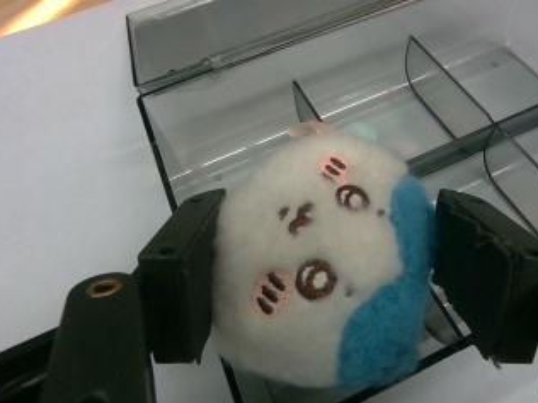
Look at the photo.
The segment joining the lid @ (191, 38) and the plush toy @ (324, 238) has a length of 19.5 centimeters.
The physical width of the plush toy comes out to 4.6 centimeters.
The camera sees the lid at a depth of 22.1 centimeters.
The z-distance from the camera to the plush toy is 7.3 centimeters.
